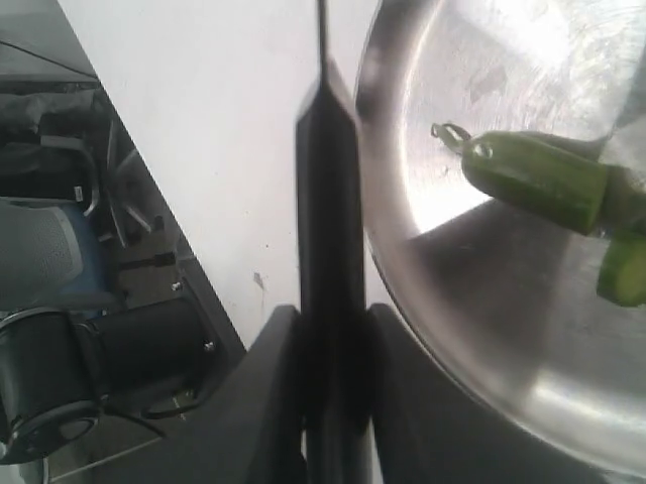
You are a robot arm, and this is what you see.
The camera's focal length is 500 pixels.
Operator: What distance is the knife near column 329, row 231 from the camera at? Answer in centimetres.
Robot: About 11 centimetres.
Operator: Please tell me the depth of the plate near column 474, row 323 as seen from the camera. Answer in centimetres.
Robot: 23 centimetres.
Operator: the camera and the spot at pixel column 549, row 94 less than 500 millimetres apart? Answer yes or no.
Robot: Yes
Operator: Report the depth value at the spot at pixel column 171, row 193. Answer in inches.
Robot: About 20 inches from the camera.
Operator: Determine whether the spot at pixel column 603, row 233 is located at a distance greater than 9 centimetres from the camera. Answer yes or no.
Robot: Yes
